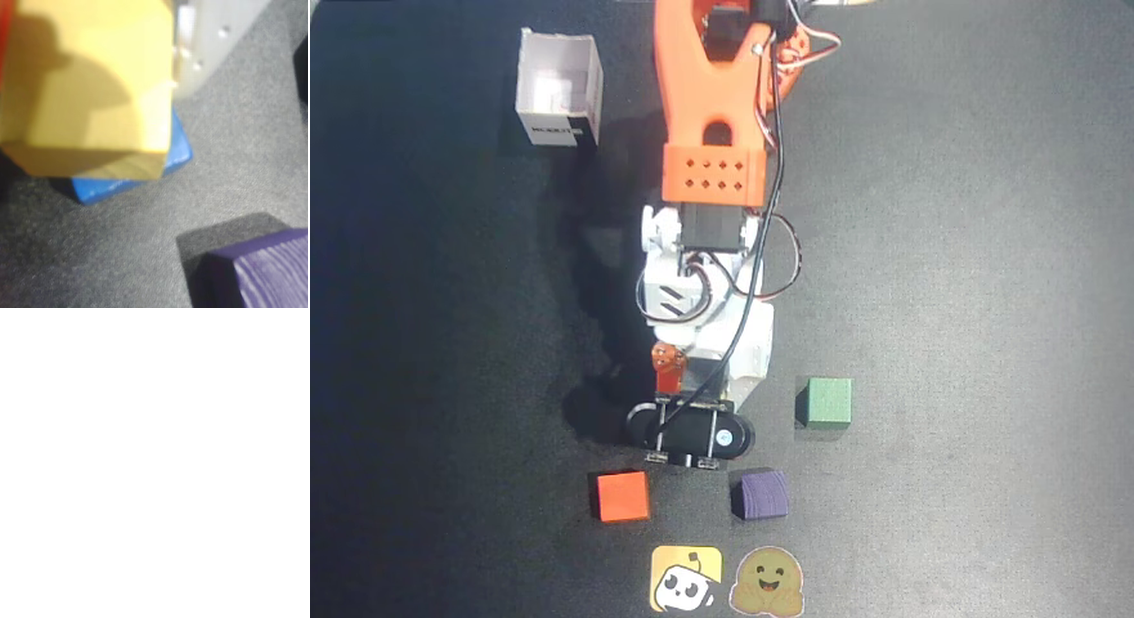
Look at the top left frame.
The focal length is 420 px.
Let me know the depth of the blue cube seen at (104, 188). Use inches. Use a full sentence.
Relative to the camera, the blue cube seen at (104, 188) sits at a depth of 3.0 in.

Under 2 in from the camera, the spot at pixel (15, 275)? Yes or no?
no

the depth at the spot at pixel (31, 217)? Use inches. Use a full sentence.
The spot at pixel (31, 217) has a depth from the camera of 3.6 in.

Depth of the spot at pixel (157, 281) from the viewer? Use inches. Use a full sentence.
Along the camera's viewing axis, the spot at pixel (157, 281) is 3.5 in out.

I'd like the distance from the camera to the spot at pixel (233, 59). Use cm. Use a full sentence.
The distance between the lens and the spot at pixel (233, 59) is 9.9 cm.

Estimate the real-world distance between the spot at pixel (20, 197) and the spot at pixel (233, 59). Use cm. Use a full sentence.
The real-world distance between the spot at pixel (20, 197) and the spot at pixel (233, 59) is approximately 5.8 cm.

